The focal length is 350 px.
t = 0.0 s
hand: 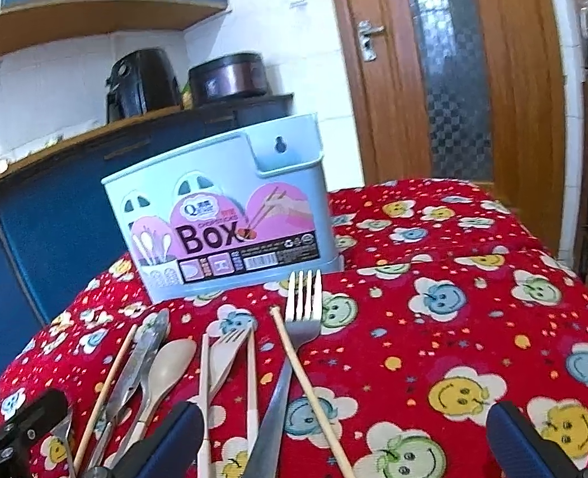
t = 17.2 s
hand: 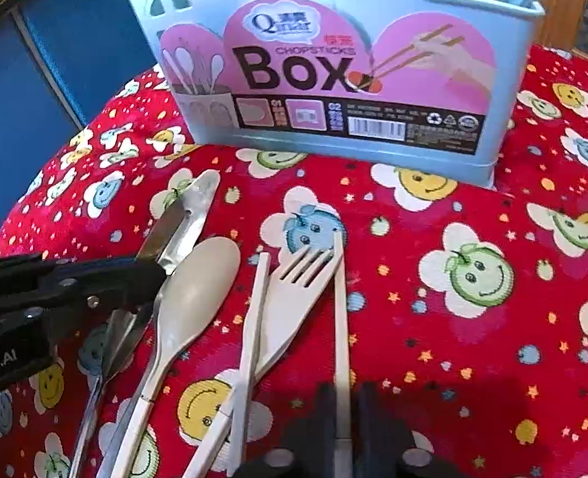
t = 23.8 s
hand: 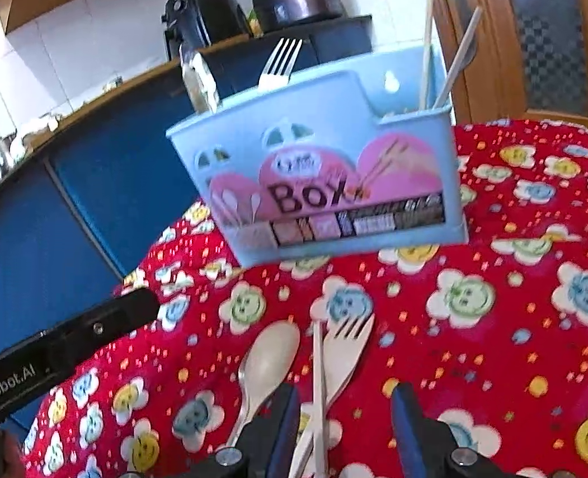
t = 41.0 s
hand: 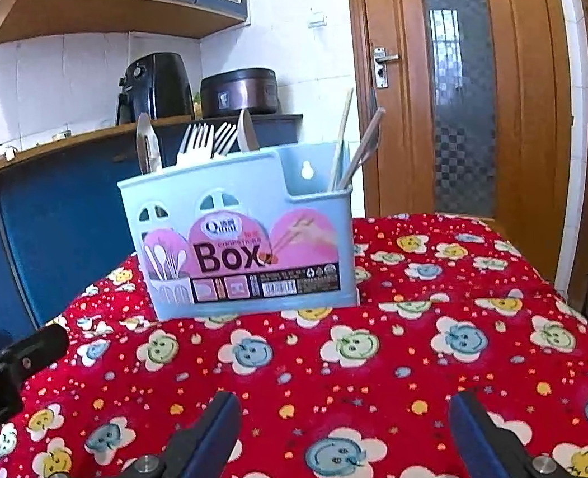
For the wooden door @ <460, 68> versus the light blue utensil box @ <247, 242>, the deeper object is the wooden door.
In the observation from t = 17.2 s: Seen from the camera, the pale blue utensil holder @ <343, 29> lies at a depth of 4.5 inches.
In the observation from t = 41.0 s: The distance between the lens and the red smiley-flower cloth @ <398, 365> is 7.5 inches.
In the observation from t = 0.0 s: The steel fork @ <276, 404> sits 6.4 inches from the camera.
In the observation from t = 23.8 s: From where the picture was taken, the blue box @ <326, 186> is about 8.5 inches away.
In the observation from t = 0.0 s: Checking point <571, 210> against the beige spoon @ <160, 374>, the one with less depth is the beige spoon @ <160, 374>.
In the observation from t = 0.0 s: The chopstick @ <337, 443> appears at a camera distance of 5.0 inches.
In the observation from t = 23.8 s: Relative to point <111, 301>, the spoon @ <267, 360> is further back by 1.6 inches.
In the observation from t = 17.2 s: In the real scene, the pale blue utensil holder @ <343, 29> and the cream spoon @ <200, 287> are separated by 4.7 inches, point to point.
